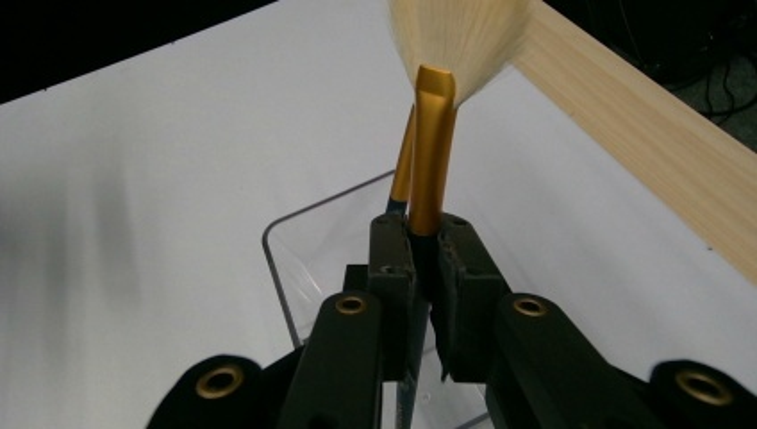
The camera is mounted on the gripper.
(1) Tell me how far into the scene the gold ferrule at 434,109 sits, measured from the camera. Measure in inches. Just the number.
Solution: 3.2
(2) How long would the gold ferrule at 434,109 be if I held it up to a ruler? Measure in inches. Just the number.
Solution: 1.5
